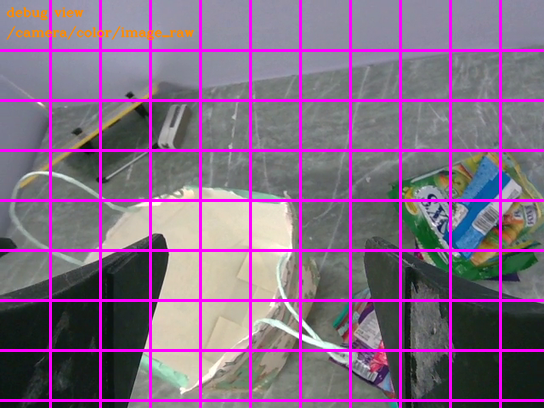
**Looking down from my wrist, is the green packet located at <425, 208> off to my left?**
No.

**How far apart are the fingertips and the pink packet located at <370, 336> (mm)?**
Approximately 325 mm.

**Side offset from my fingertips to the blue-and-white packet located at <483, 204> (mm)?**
240 mm right.

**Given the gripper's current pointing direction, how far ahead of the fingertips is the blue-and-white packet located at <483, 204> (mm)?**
Approximately 161 mm.

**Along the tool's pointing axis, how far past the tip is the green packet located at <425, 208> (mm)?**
Approximately 188 mm.

